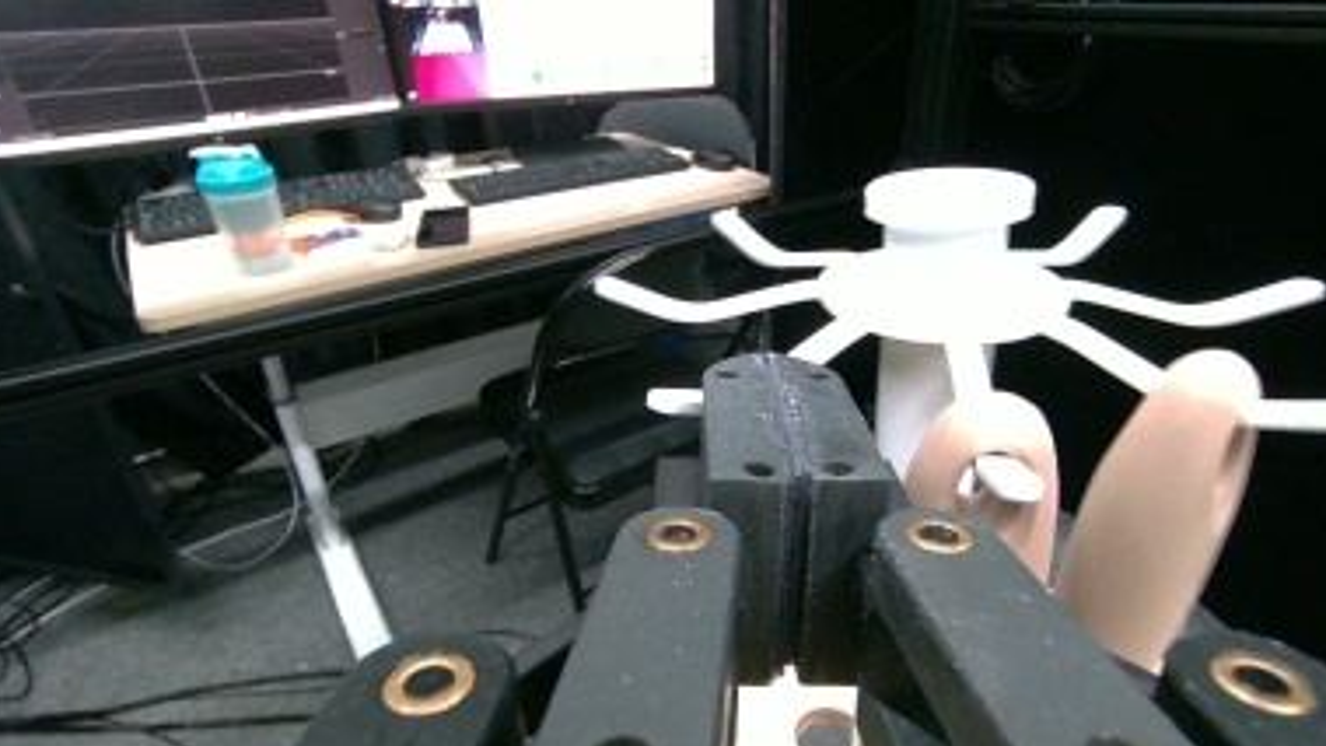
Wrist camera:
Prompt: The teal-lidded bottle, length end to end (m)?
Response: 0.164 m.

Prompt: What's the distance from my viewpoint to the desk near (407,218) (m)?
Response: 1.242 m.

